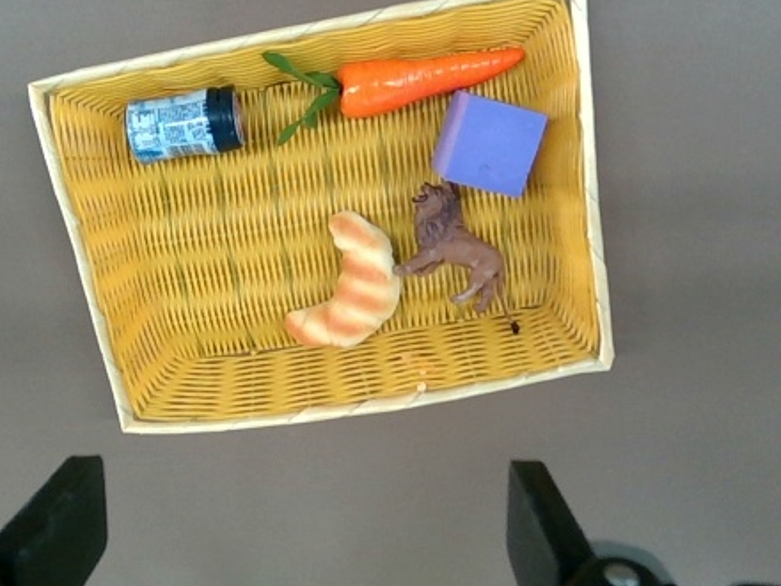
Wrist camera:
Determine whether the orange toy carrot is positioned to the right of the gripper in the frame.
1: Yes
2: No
1
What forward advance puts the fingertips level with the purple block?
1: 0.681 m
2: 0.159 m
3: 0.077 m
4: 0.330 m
4
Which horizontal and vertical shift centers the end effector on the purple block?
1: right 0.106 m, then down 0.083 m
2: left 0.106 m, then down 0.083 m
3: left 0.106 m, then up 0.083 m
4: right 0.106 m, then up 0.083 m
4
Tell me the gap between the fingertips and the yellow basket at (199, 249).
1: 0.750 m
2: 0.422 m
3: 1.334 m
2
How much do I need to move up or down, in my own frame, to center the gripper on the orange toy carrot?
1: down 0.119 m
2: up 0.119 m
2
